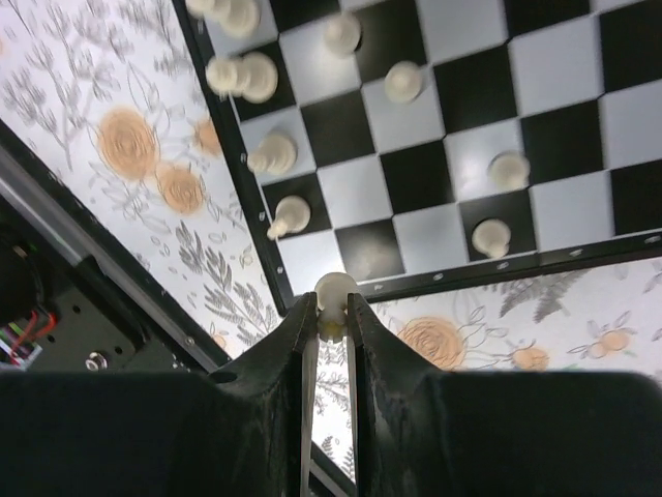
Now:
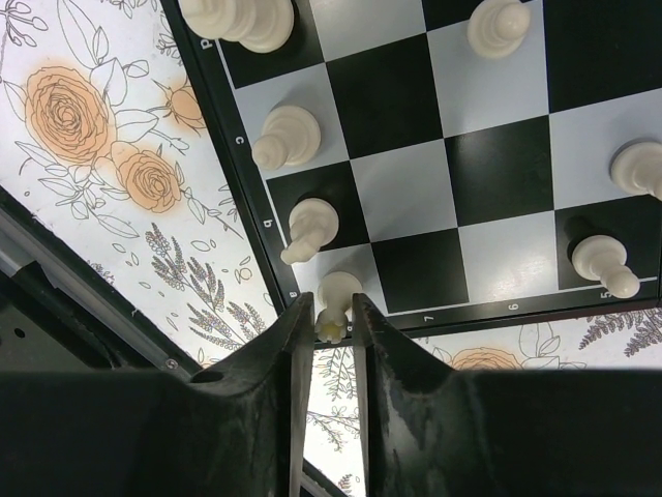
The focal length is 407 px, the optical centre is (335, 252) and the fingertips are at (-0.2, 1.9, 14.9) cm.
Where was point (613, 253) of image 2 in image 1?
[502, 233]
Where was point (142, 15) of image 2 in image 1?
[182, 78]
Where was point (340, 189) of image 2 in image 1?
[311, 191]
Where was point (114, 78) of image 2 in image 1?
[161, 119]
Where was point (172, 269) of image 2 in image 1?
[193, 257]
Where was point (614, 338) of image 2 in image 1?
[524, 307]
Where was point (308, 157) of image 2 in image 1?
[287, 168]
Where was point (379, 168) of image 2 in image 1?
[336, 175]
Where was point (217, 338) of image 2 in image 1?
[225, 313]
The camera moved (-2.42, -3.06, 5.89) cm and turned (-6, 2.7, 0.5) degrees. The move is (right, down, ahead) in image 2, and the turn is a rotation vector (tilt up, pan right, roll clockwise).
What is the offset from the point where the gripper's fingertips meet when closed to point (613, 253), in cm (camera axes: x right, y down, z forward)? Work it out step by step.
Same point in image 1: (502, 233)
Lens distortion: small
Without the rotation = (502, 233) rotated by (6, -2.7, -0.5) degrees = (481, 189)
Shift in x = 481 - 613 = -132 px
Pixels from centre = 481 - 335 = 146 px
Depth = (focal length · move right - pixels from centre · move ahead) / shift = (407 · (-2.42) - 146 · 5.89) / (-132) = (-984.94 - 859.94) / (-132) = -1844.88 / (-132) = 14.0 cm
Right of the camera ≈ 9.8 cm
Down from the camera ≈ 0.0 cm
From the fingertips = (right, down, depth) - fingertips = (9.8, 0.0, 14.0) - (-0.2, 1.9, 14.9) = (10.0, -1.9, -0.9) cm
Between the fingers? no
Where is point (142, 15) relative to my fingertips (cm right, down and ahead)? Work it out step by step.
Same point in image 1: (182, 78)
Lens distortion: small
Without the rotation = (182, 78) rotated by (6, -2.7, -0.5) degrees = (149, 22)
Shift in x = 149 - 142 = 7 px, too small to triangulate
Estimated depth ≈ 14.4 cm
Right of the camera = (x - centre x) · depth / focal length = (142 - 335) · 14.4 / 407 = -6.8 cm
Down from the camera = (y - centre y) · depth / focal length = (15 - 252) · 14.4 / 407 = -8.4 cm
From the fingertips = (right, down, depth) - fingertips = (-6.8, -8.4, 14.4) - (-0.2, 1.9, 14.9) = (-6.6, -10.3, -0.5) cm
Between the fingers? no
